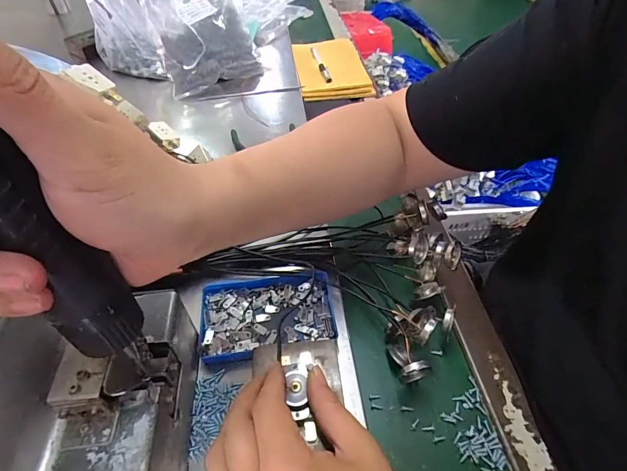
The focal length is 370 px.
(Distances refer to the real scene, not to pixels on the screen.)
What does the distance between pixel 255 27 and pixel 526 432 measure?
0.825 m

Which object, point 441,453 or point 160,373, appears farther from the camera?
point 441,453

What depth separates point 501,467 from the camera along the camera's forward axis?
10.59 inches

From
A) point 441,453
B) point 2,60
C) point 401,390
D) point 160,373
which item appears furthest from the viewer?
point 401,390

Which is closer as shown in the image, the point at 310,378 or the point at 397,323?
the point at 310,378

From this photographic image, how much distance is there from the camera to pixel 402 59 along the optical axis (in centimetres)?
135.8

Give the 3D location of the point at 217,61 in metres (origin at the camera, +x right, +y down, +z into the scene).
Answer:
(-0.164, -0.295, 0.623)

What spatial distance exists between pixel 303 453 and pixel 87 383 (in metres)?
0.117

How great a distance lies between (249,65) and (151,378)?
0.577m

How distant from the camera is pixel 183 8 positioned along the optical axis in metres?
0.597

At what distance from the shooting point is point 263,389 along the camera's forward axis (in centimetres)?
23.0

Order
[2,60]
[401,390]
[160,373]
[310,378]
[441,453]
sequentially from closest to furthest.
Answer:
[2,60]
[160,373]
[310,378]
[441,453]
[401,390]

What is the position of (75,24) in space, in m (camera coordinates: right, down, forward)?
(-0.571, -0.504, 0.877)

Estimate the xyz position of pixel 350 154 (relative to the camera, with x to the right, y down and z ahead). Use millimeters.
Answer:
(29, -62, 280)

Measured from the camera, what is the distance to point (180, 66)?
602 mm

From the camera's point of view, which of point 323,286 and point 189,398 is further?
point 323,286

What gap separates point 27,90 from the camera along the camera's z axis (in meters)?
0.107

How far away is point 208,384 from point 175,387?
0.185 ft

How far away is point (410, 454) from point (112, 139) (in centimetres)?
28.5

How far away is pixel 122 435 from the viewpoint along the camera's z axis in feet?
0.637

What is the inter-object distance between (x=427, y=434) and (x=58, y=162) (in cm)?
29.8

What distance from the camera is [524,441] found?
27.9cm

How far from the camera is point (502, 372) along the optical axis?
0.316m
